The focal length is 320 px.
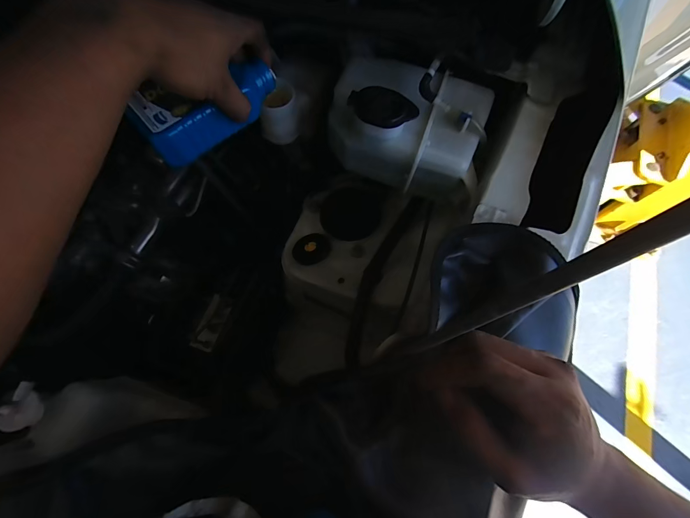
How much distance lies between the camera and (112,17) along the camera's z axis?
0.179 metres

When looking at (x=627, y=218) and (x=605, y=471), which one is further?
(x=627, y=218)

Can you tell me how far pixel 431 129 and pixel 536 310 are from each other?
0.198 m

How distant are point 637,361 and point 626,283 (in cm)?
32.8

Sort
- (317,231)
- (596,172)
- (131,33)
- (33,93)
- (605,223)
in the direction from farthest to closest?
(605,223), (317,231), (596,172), (131,33), (33,93)

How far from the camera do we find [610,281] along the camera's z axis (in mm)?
1407

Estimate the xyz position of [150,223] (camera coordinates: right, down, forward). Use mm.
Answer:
(-308, -56, 510)

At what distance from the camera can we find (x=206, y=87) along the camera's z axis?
254mm

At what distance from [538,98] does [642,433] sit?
1523 mm

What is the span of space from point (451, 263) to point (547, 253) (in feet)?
0.277

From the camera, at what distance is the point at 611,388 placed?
127.1 cm

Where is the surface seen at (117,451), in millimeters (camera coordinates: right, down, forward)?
(-175, 148, 247)

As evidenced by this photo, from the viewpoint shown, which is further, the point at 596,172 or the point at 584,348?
the point at 584,348

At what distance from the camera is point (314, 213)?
1.629ft

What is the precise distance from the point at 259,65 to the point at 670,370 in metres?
1.802

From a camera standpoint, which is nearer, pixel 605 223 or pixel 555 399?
pixel 555 399

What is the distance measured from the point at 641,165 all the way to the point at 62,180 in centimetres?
160.9

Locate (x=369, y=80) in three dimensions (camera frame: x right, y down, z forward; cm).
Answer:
(2.7, -19.5, 35.3)

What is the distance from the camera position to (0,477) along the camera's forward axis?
290 millimetres

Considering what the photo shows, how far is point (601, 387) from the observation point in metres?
1.277

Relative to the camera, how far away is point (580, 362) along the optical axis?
131.5cm

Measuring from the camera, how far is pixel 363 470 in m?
0.243

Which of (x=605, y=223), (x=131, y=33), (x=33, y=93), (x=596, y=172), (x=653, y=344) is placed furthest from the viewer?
(x=605, y=223)
